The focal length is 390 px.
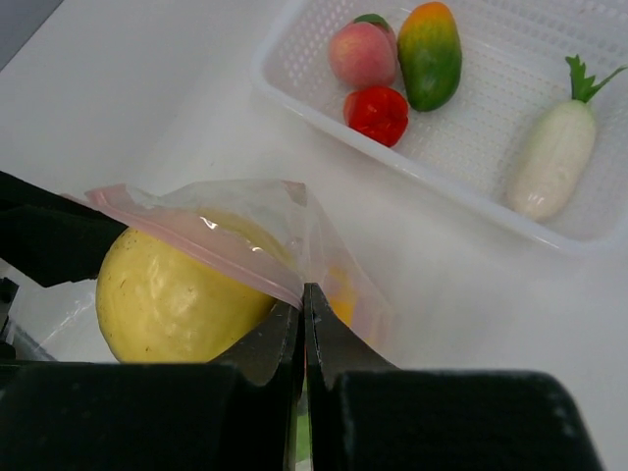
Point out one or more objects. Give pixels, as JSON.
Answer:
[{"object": "bag", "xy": [245, 201]}]

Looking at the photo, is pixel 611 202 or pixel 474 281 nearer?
pixel 611 202

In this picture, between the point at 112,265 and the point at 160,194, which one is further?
the point at 160,194

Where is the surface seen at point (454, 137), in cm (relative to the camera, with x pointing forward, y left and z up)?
(42.0, -15.4, 11.1)

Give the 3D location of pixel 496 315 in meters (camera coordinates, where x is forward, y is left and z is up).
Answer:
(0.372, -0.177, -0.075)

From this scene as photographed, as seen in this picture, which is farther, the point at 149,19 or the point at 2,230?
the point at 149,19

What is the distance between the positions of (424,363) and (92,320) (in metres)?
0.352

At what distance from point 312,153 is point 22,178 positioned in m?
0.365

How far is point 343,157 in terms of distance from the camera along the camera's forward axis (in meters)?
0.431

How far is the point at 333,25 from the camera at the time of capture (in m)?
0.417

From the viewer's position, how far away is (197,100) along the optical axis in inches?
18.64

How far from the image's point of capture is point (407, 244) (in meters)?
0.399

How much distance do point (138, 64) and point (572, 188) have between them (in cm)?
52.3

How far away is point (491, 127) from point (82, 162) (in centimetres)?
48.2

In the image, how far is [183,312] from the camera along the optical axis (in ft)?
0.411

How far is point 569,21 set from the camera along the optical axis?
0.384 meters

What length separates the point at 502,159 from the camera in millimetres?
406

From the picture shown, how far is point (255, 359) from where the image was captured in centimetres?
7.9
